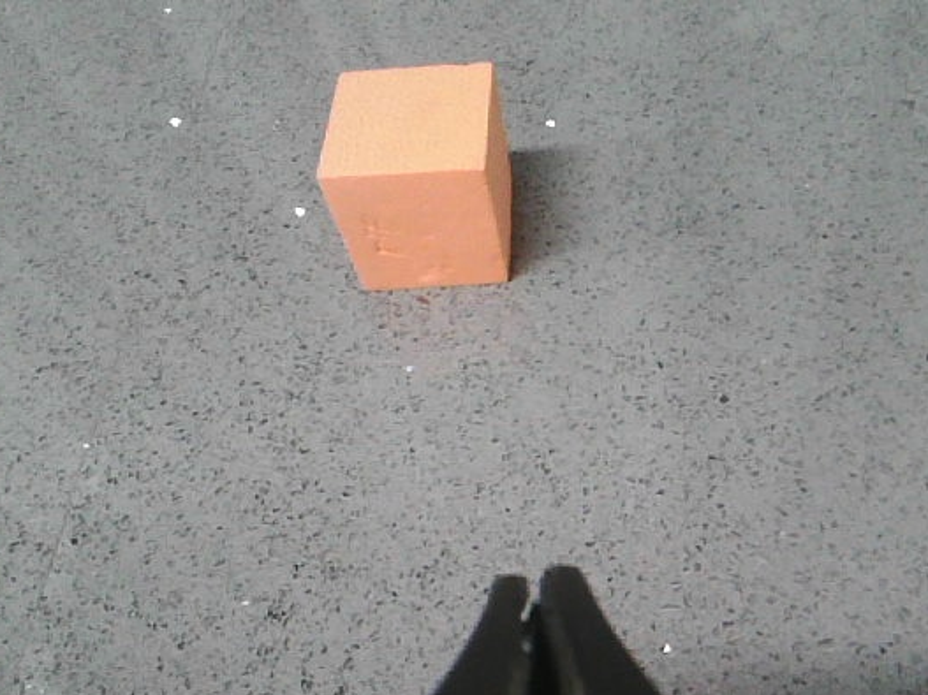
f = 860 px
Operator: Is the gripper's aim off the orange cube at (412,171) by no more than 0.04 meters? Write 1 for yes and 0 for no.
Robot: 0
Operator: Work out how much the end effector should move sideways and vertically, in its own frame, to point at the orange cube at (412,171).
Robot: 0.047 meters to the left and 0.040 meters up
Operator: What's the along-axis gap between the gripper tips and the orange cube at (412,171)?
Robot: 0.213 meters
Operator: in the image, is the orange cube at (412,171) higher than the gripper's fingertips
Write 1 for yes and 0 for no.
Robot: 1
